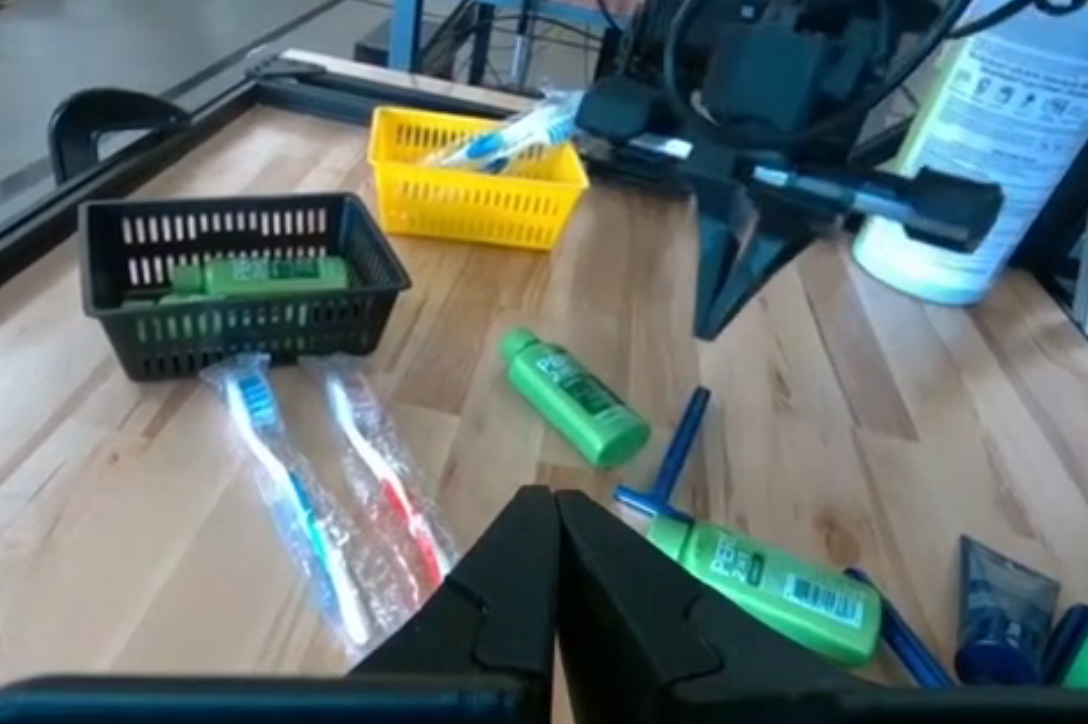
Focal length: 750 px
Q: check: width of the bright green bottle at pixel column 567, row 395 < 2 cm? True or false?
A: False
